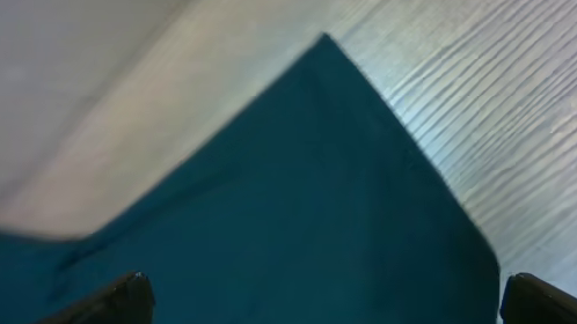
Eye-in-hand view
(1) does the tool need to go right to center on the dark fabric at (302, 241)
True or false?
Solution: False.
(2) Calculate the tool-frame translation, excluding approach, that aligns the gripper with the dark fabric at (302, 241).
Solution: It's 2.8cm to the left and 18.4cm down in the gripper's frame.
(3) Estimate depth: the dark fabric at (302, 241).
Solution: I'd say 40.9cm.
